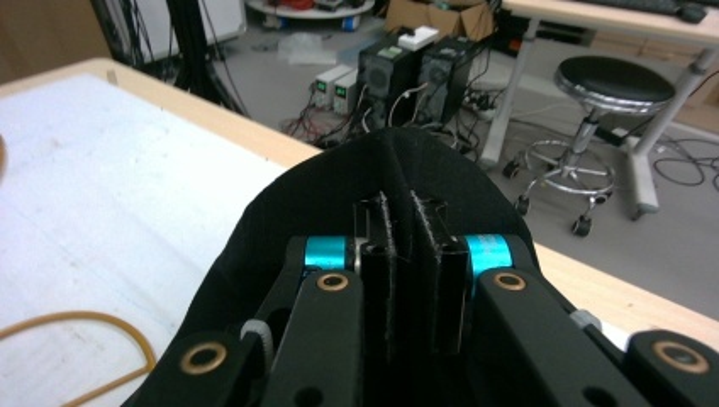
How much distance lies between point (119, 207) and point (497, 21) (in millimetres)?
2746

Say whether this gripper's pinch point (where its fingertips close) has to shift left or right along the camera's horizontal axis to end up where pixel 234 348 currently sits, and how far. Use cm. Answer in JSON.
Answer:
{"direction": "left", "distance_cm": 2.8}

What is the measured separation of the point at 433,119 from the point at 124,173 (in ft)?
4.867

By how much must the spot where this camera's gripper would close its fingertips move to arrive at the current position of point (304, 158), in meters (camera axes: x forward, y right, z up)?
(0.340, -0.076, 0.061)

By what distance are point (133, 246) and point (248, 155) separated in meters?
0.163

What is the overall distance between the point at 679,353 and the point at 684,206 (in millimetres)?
1867

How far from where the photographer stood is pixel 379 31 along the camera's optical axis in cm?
279.2

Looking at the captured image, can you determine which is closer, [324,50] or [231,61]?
[231,61]

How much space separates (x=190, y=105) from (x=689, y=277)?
151.3 cm

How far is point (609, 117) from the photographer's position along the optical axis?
187.9 centimetres

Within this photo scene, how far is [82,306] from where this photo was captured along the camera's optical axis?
285mm

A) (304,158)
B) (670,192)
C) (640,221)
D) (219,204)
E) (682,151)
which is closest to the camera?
(219,204)

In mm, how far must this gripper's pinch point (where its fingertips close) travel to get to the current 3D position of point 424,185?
19

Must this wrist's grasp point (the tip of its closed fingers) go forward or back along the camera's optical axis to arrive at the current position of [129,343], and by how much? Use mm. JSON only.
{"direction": "forward", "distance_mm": 153}

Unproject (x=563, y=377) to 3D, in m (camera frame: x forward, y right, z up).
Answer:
(0.048, 0.027, -0.023)

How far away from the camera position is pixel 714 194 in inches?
59.70

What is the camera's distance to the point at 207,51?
54.16 inches

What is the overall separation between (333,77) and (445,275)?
1845 mm

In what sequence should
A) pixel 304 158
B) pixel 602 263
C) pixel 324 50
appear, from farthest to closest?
pixel 324 50 > pixel 602 263 > pixel 304 158

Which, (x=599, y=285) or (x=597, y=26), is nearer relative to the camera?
(x=599, y=285)

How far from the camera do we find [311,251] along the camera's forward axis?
84 millimetres

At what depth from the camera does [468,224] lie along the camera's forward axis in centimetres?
11.8

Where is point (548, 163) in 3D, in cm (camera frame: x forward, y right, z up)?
(141.9, 73.0, 15.1)

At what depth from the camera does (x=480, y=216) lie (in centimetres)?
12.0

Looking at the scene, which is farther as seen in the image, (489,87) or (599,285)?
(489,87)

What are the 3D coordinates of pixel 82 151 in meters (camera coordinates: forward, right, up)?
(0.431, -0.326, 0.060)

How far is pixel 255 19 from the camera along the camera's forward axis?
9.269 ft
